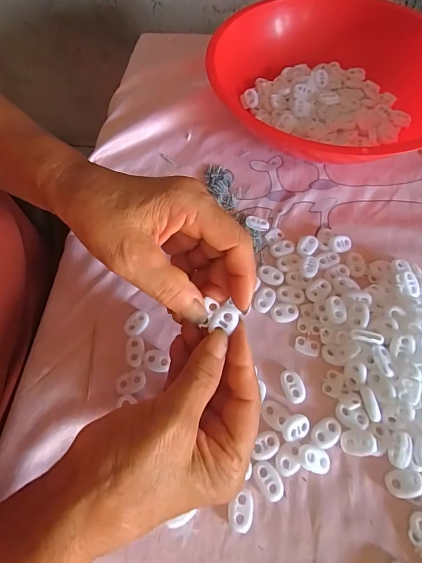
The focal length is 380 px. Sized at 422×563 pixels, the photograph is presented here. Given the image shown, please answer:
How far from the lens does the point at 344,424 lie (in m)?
0.30

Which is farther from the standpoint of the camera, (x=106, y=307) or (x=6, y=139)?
(x=106, y=307)

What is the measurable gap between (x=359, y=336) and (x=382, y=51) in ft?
1.06

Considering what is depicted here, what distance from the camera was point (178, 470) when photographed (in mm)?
214

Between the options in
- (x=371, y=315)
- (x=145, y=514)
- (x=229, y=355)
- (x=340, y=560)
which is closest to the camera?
(x=145, y=514)

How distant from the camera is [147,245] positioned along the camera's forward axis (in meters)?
0.22

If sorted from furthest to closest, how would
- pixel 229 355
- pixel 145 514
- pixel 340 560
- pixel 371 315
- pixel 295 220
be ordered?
pixel 295 220
pixel 371 315
pixel 340 560
pixel 229 355
pixel 145 514

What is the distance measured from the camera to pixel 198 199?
0.21 m

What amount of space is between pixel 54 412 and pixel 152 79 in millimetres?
373

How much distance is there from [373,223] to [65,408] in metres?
0.31

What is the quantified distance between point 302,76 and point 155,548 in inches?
17.31

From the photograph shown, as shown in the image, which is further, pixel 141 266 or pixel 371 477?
pixel 371 477

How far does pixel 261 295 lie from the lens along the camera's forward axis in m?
0.33

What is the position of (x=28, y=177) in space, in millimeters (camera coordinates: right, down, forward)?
(-124, -72, 238)

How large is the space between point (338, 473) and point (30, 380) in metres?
0.23

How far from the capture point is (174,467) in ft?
0.69

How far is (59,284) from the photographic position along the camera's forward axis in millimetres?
333

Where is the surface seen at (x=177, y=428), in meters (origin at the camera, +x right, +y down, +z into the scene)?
(-0.019, 0.070, 0.210)

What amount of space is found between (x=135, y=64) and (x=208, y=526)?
1.539 feet

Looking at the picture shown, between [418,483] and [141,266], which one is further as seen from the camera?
[418,483]

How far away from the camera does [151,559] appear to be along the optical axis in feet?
0.88

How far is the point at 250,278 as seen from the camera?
0.23 metres

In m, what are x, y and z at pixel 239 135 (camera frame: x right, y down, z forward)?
(0.031, -0.165, 0.397)
